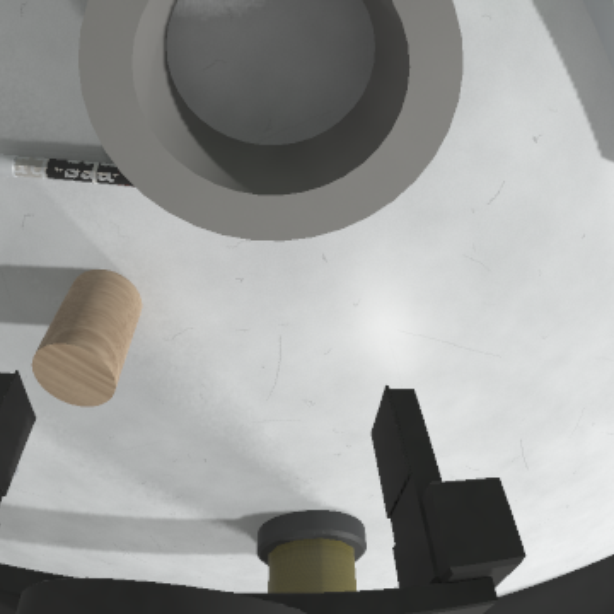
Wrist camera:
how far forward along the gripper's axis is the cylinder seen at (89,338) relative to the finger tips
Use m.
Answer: 0.055 m
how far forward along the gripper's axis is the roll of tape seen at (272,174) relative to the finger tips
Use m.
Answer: 0.066 m
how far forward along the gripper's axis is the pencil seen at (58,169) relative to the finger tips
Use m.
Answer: 0.091 m
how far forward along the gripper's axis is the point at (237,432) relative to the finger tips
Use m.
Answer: 0.103 m
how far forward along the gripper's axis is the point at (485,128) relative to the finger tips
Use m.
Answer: 0.095 m
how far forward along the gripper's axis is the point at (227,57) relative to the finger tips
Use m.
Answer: 0.097 m
